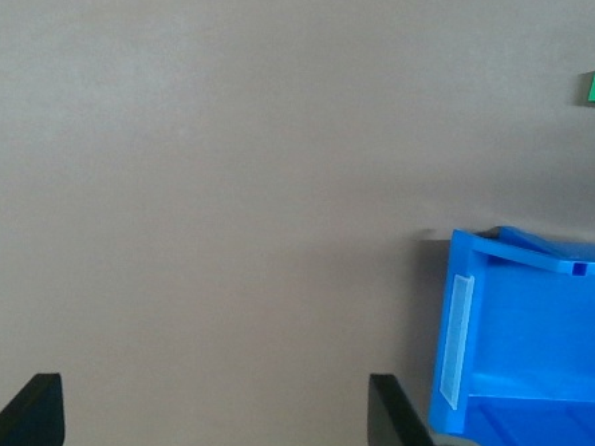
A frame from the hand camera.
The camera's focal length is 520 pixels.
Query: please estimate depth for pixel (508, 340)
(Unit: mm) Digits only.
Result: 672
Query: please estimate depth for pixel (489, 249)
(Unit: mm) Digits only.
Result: 559
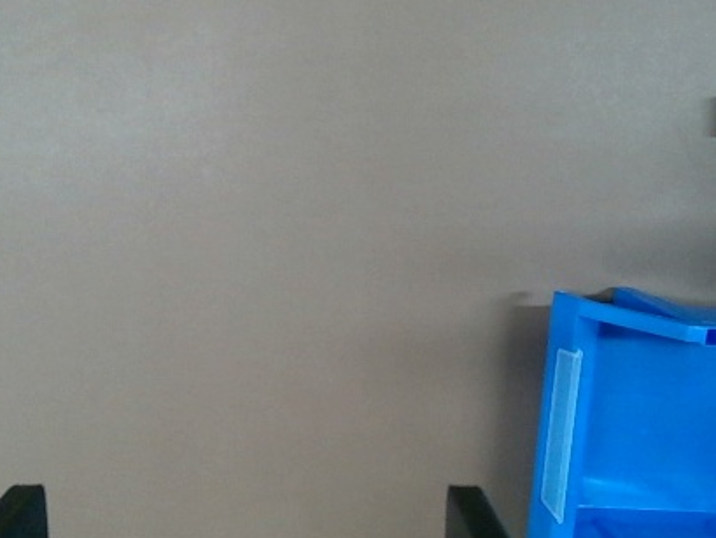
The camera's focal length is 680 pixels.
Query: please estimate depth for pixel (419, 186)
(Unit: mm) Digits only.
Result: 631
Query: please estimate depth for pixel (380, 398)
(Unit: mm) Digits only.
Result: 660
